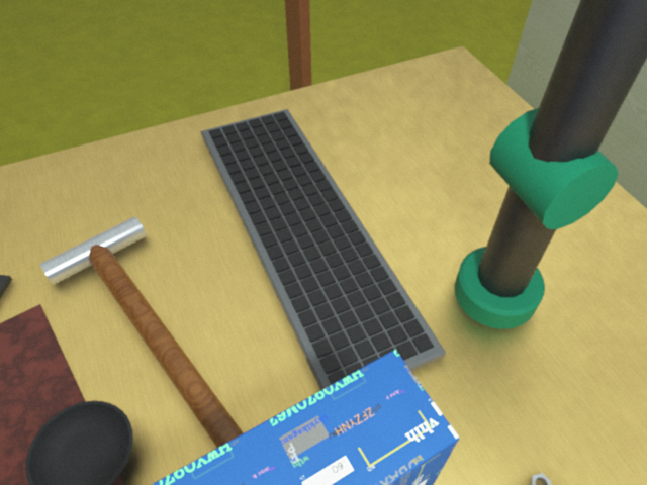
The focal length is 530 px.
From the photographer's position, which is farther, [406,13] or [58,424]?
[406,13]

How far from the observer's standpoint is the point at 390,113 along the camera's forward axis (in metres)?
0.797

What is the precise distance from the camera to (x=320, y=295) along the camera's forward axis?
573 millimetres

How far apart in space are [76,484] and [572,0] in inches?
77.82

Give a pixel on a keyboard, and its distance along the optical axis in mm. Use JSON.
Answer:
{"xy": [316, 251], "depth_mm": 611}

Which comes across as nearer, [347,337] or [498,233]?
[498,233]

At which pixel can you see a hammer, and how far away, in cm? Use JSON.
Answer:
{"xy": [146, 321], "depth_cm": 54.5}

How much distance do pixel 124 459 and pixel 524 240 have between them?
39.8 centimetres

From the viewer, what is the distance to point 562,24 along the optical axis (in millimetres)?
1846

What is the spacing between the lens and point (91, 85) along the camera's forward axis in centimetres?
227.7

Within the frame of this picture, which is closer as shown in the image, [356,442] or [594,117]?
[356,442]

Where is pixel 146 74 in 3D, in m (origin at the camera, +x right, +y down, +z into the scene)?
(-0.757, -0.721, 2.329)

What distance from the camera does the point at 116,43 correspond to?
2.477 metres

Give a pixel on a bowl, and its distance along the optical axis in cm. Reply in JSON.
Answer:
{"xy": [81, 447], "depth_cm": 48.7}

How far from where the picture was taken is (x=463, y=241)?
0.640m

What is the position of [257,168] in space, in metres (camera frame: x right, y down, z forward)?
(-0.086, -0.097, 0.702)

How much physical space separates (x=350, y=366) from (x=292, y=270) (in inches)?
5.25

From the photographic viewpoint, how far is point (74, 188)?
699 mm

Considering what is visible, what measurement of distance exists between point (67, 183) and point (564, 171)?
599mm

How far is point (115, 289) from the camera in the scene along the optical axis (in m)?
0.572
